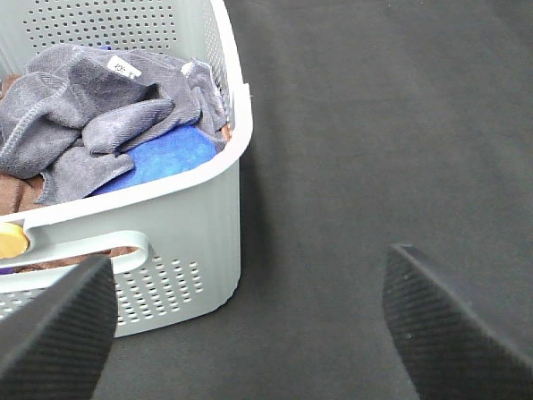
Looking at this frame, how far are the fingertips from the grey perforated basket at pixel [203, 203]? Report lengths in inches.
4.9 inches

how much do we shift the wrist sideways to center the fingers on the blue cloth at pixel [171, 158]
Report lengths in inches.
2.5 inches left

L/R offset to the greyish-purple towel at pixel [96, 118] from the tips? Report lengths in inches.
5.2 inches left

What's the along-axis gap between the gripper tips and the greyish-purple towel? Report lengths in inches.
11.5 inches

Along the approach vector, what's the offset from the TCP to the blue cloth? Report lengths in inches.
10.8 inches

